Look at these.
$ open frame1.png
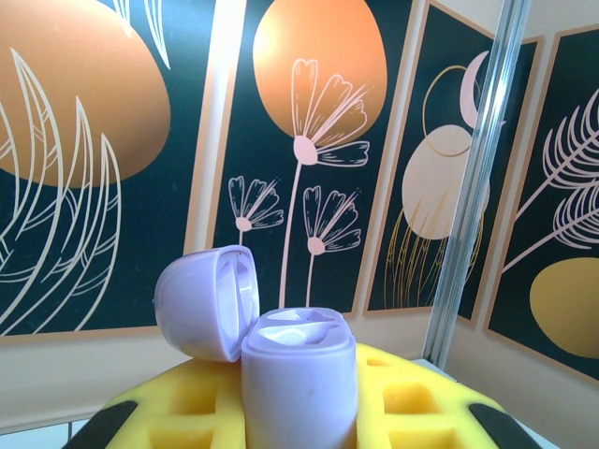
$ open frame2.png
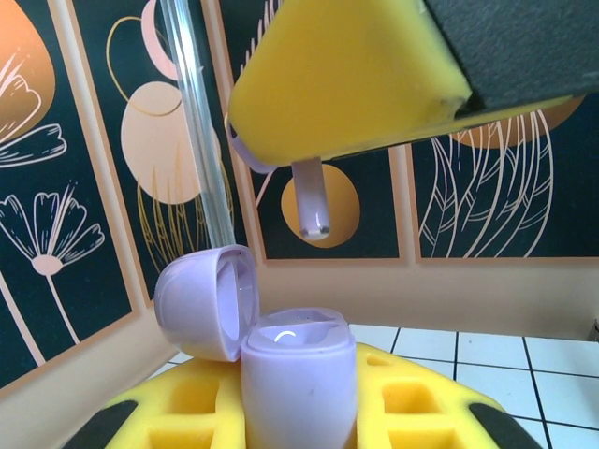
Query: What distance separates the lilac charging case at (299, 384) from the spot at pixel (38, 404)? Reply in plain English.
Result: ~63.6 centimeters
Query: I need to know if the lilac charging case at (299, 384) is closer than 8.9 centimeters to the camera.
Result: Yes.
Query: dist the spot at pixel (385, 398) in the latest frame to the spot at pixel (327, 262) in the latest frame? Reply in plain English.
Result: My estimate is 74.5 centimeters.
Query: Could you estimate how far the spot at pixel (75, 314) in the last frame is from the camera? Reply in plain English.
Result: Roughly 57.6 centimeters.
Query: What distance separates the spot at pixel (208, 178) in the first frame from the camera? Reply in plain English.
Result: I'd say 54.9 centimeters.
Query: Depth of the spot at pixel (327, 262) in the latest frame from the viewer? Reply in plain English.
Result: I'd say 80.9 centimeters.
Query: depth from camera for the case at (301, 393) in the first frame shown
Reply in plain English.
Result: Around 5.7 centimeters.
